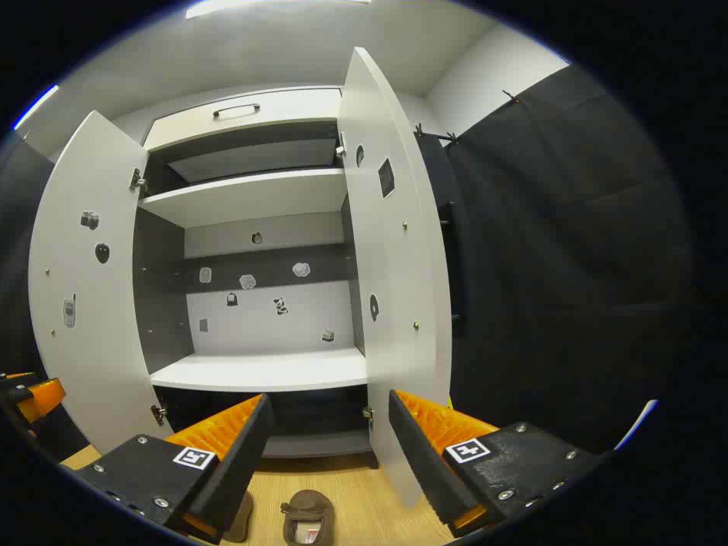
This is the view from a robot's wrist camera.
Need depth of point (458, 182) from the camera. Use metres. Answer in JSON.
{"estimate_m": 1.188}

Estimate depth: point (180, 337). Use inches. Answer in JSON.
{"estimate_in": 22.4}

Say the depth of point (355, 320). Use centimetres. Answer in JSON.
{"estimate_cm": 70.9}

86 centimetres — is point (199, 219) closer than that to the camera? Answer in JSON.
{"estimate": true}

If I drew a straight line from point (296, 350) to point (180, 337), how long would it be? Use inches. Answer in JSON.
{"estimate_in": 14.8}

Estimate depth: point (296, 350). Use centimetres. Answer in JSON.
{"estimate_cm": 70.6}

